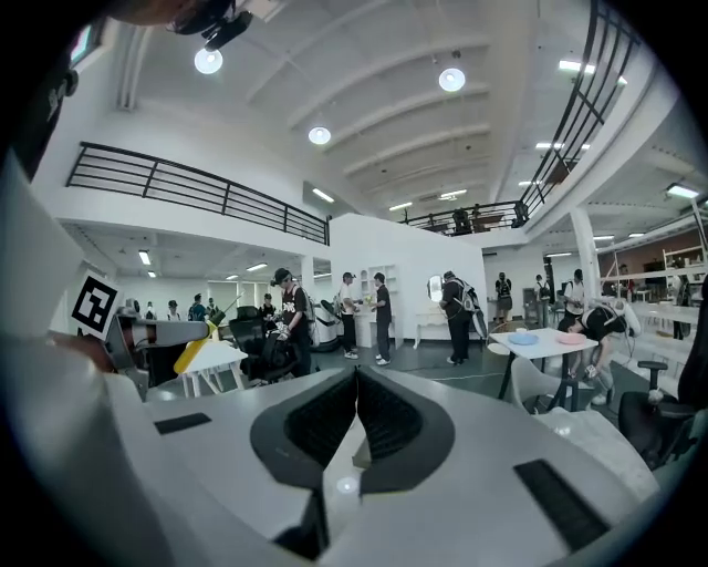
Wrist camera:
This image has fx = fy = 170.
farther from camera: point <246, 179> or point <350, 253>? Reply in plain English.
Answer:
I'd go with point <350, 253>.
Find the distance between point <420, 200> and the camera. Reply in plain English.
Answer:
Roughly 7.30m from the viewpoint.
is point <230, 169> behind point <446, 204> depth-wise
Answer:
no
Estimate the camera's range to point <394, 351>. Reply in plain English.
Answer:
I'd say 3.40m.
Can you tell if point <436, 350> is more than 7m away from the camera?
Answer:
no
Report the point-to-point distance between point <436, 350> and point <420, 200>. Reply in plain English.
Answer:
Looks like 6.94m.
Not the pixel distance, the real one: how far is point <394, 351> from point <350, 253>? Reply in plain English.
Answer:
About 2.75m.
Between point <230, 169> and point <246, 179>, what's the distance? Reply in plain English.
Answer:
Best guess: 0.41m.
